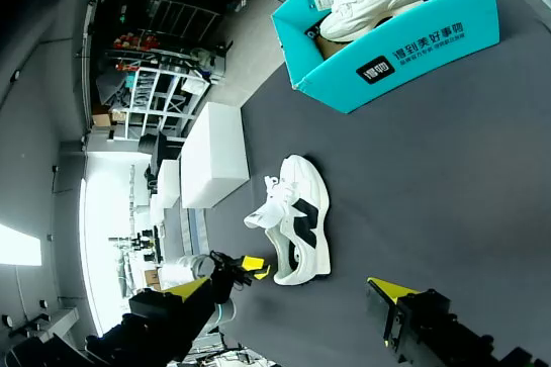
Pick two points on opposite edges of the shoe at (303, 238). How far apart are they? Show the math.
Real size: about 24.9 cm
Endpoints: (271, 177), (322, 274)
Size in the image = sqrt((322 - 271)^2 + (274 - 177)^2) = 110 px
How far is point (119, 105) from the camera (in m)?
2.60
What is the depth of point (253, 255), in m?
0.70
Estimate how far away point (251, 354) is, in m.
1.76
